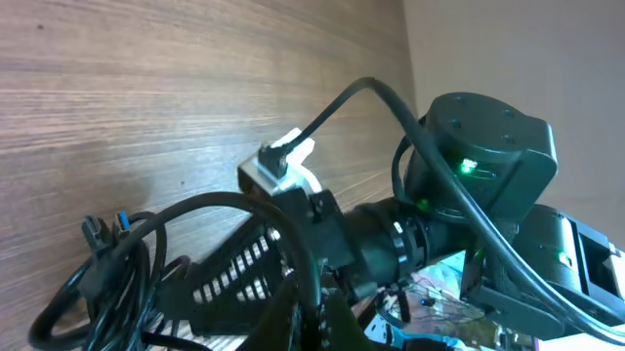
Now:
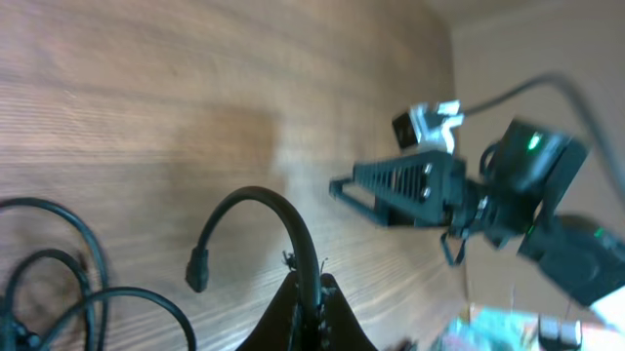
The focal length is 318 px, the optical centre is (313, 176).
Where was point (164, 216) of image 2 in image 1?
[63, 216]
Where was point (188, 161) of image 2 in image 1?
[86, 143]
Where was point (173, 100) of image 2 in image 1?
[46, 68]
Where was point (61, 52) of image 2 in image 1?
out of view
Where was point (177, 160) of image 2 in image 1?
[68, 144]
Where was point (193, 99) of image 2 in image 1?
[78, 65]
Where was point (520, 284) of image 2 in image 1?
hidden
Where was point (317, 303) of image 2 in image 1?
on the gripper
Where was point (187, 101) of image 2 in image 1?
[68, 68]
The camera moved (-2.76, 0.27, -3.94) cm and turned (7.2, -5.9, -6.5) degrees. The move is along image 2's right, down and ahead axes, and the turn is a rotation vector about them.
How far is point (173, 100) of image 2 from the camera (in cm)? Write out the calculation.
Same point in image 1: (46, 68)
Lens distortion: small
With the camera's turn undone = (46, 68) rotated by (-7.2, 5.9, 6.5) degrees = (116, 93)
Shift in x = 116 - 173 = -57 px
Pixels from centre = 116 - 313 = -197 px
Depth = (focal length * move right - pixels from centre * move ahead) / shift = (318 * (-2.76) - (-197) * (-3.94)) / (-57) = (-877.68 - 776.18) / (-57) = -1653.86 / (-57) = 29.0 cm
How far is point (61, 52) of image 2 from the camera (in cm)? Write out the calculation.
Same point in image 1: out of view, so can't triangulate
Depth by eye ~ 22.3 cm
